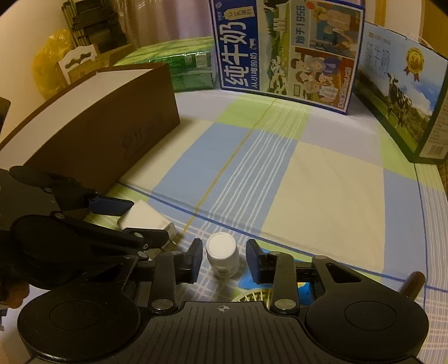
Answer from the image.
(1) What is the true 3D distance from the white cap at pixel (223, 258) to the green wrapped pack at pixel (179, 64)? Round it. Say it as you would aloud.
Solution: Forty-two centimetres.
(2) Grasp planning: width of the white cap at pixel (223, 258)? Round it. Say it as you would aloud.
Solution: Three centimetres.
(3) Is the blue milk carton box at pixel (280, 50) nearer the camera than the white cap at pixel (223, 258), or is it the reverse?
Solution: The white cap.
